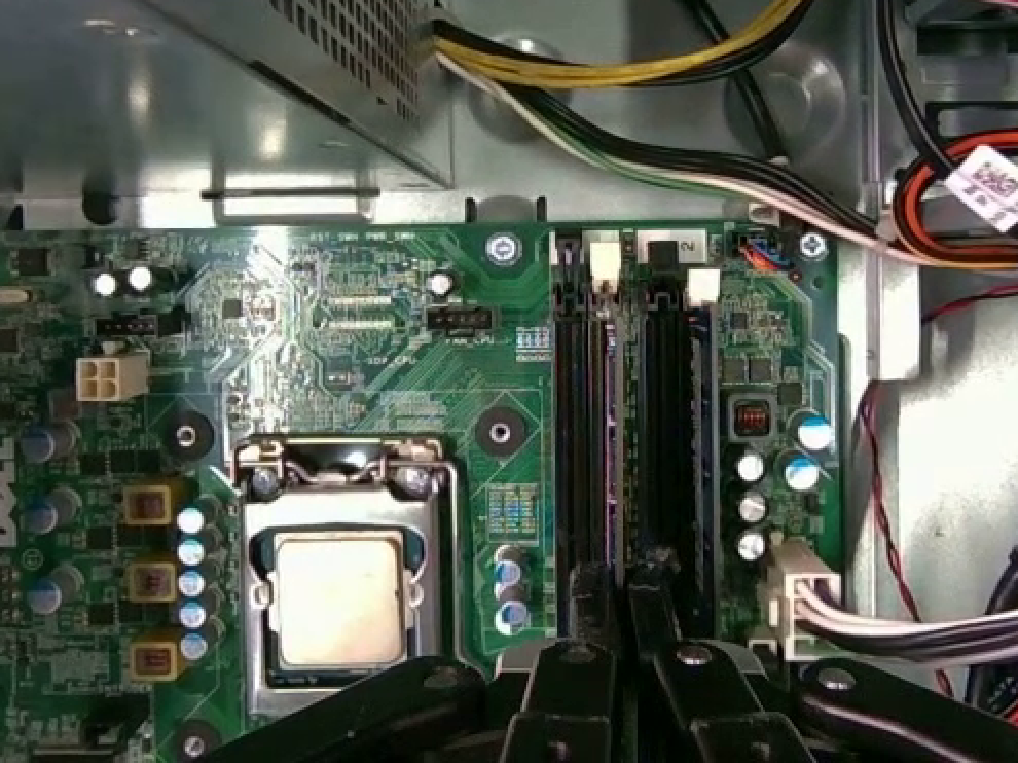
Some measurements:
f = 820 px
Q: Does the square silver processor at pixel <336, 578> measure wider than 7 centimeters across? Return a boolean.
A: False
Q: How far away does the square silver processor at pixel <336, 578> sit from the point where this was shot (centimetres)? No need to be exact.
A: 19 centimeters.
